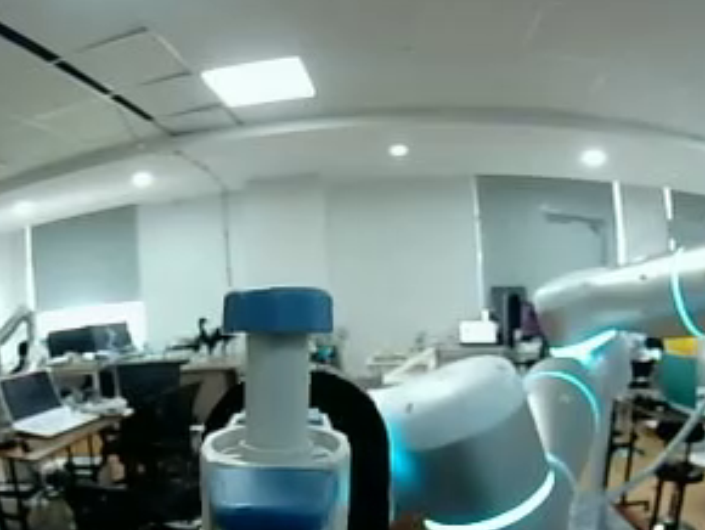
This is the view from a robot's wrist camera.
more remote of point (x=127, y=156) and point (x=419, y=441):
Point (x=127, y=156)
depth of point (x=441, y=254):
5.4 m
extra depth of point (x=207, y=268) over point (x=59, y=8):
3.7 m
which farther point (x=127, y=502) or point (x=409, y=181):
Point (x=409, y=181)
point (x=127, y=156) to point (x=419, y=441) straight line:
4.1 m
